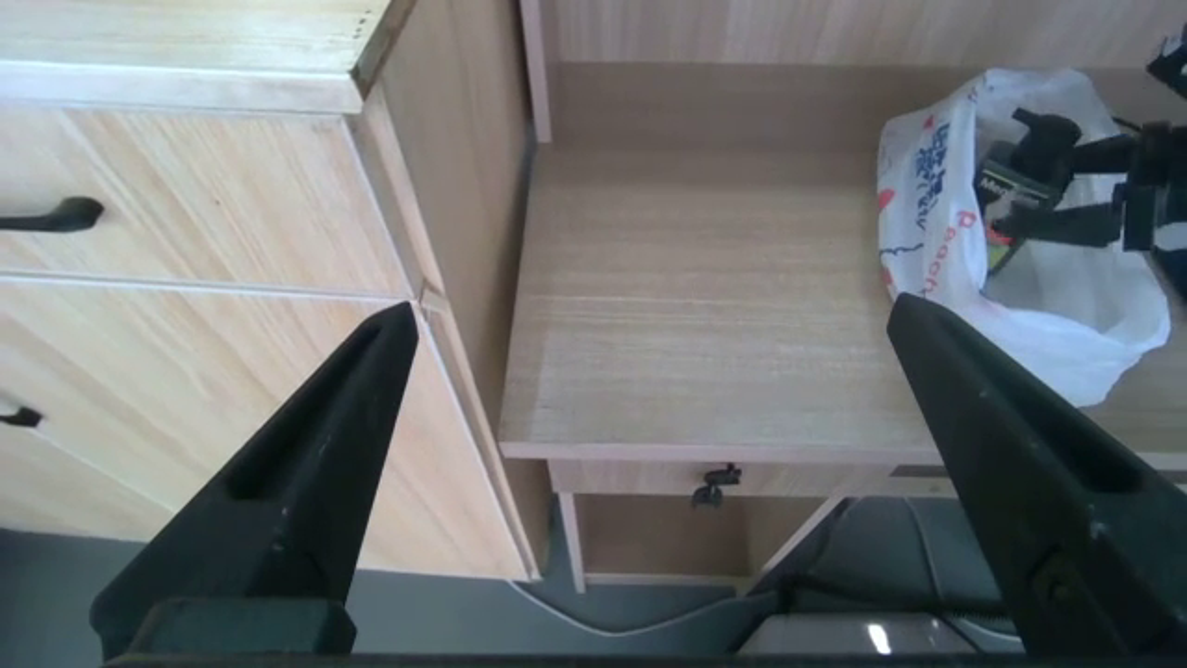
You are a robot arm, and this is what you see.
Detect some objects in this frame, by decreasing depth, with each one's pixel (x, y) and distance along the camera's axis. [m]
1. white plastic bag: [1076, 318]; 0.482 m
2. wooden drawer cabinet: [701, 364]; 0.477 m
3. wooden drawer cabinet: [271, 177]; 0.298 m

